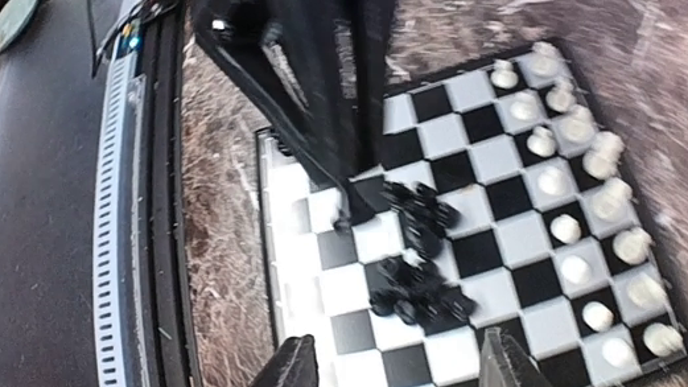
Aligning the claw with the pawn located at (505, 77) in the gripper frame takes 0.084 meters to the right and 0.028 meters down.
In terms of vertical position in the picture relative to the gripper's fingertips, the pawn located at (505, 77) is further up.
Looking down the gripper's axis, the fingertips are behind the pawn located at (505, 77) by 0.271 meters.
